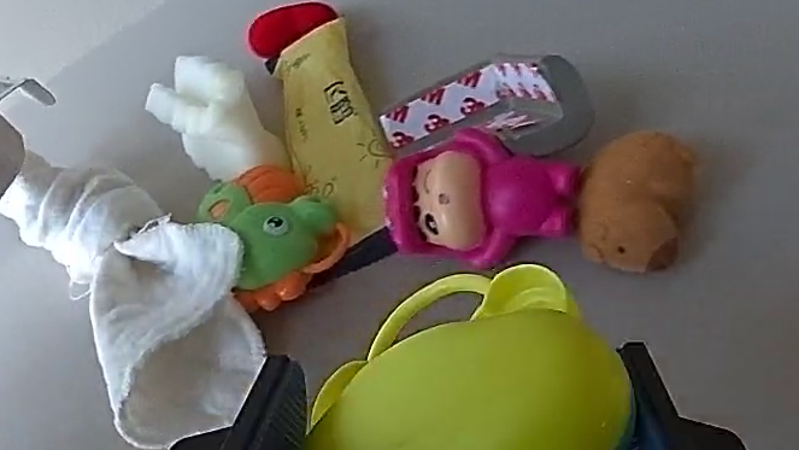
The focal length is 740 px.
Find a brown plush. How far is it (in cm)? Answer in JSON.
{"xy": [635, 202], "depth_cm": 21.9}
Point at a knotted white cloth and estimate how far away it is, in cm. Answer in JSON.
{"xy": [160, 287], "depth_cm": 25.3}
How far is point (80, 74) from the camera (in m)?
0.46
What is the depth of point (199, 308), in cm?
23.3
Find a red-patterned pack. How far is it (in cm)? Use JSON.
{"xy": [483, 95], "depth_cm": 28.2}
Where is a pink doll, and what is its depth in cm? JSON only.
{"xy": [458, 206], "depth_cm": 22.8}
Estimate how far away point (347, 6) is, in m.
0.41
